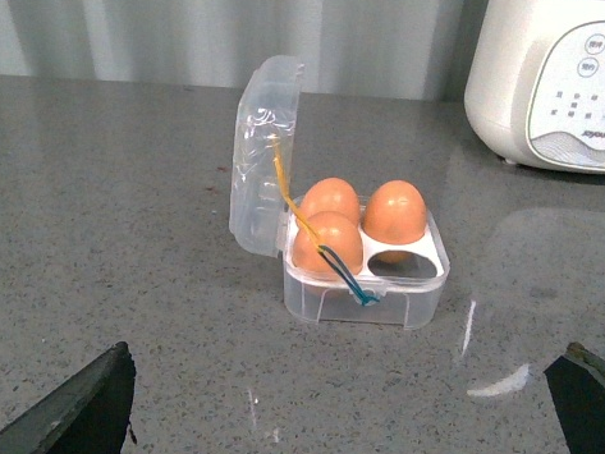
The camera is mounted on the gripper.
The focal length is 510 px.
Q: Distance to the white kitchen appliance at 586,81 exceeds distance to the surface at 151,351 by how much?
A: 0.184 m
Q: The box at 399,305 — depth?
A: 0.300 m
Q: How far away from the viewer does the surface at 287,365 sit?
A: 0.278 m
